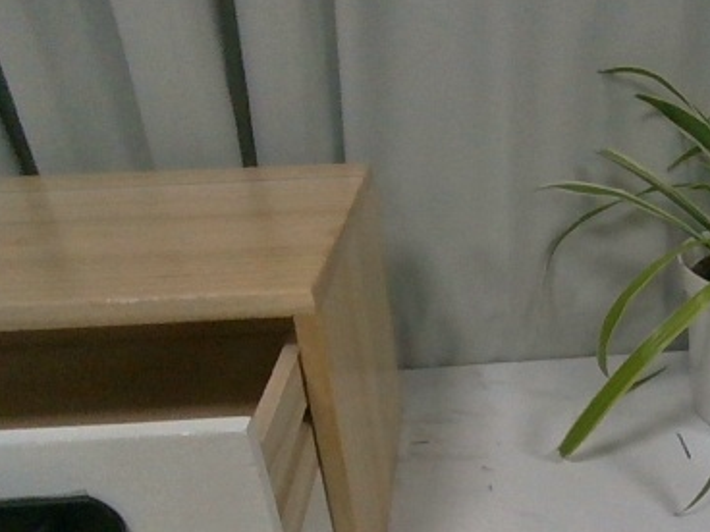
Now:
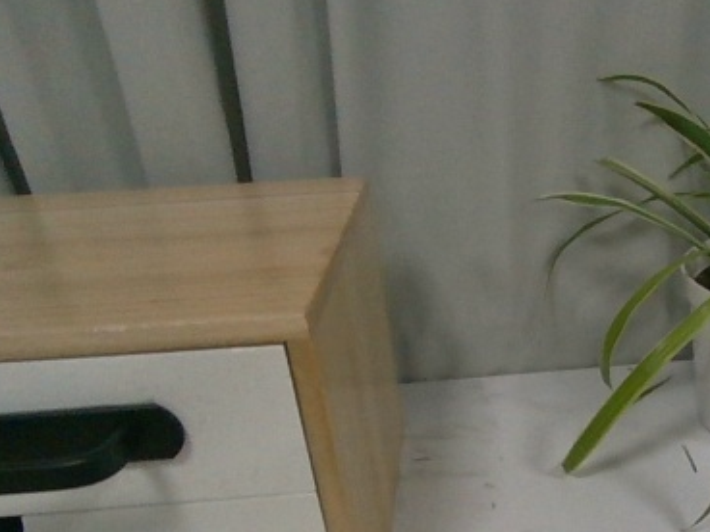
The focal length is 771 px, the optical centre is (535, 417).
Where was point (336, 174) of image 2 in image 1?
[340, 160]
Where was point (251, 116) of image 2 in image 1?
[257, 102]
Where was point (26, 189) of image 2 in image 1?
[33, 171]
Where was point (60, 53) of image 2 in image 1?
[69, 36]
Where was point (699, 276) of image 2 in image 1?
[695, 266]
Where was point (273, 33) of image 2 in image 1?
[279, 20]
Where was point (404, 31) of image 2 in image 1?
[408, 21]
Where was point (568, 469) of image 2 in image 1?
[564, 454]
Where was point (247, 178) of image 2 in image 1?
[253, 163]
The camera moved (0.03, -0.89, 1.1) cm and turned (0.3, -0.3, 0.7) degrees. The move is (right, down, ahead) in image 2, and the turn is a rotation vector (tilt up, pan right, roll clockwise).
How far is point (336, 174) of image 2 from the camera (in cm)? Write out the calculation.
Same point in image 1: (340, 160)
Lens distortion: small
Corrected for the turn = (340, 160) rotated by (-0.3, 0.3, -0.7) degrees = (342, 167)
Parallax in y = 167 − 174 = -7 px, too small to triangulate
Depth by eye ≈ 61.6 cm
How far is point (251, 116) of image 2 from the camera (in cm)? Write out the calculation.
Same point in image 1: (257, 102)
Lens distortion: small
Corrected for the turn = (257, 102) rotated by (-0.3, 0.3, -0.7) degrees = (258, 111)
Parallax in x = 258 − 251 = 7 px, too small to triangulate
Depth by eye ≈ 57.1 cm
